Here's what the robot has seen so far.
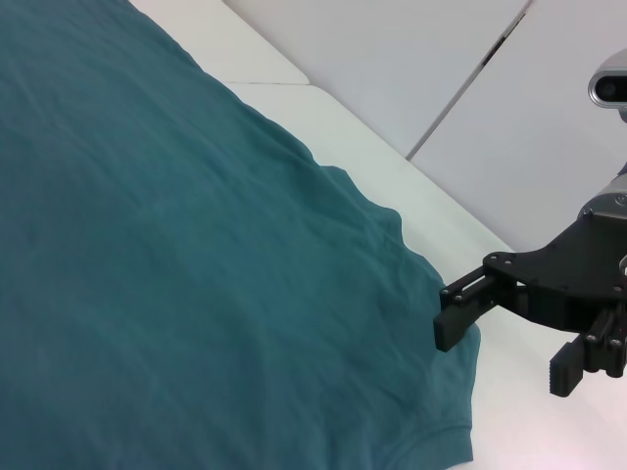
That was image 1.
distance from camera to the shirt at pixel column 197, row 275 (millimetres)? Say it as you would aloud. three hundred eighty-three millimetres
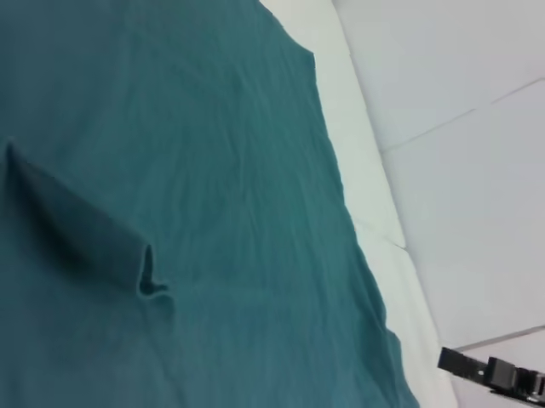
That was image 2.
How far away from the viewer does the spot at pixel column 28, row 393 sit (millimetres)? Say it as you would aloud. two hundred twenty-four millimetres
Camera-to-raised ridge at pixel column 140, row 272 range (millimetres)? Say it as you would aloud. two hundred fifty-four millimetres
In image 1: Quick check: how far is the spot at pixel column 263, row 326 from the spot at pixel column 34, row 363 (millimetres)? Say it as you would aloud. one hundred forty-six millimetres
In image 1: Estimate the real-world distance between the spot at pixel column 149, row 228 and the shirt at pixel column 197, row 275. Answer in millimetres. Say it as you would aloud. forty-five millimetres
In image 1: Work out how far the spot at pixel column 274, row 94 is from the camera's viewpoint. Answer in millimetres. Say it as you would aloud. seven hundred thirty-seven millimetres
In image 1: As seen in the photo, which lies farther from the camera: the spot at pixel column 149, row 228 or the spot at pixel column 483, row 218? the spot at pixel column 483, row 218
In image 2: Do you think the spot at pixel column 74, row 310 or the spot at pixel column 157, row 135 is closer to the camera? the spot at pixel column 74, row 310
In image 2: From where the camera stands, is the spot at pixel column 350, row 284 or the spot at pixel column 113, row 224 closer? the spot at pixel column 113, row 224
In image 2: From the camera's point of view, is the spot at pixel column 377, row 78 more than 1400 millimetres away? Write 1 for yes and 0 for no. 0
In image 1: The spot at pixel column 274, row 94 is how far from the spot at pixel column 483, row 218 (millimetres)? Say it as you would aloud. three hundred twenty-nine millimetres
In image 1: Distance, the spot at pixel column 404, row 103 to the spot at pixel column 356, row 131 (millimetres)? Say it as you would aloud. eighty-three millimetres
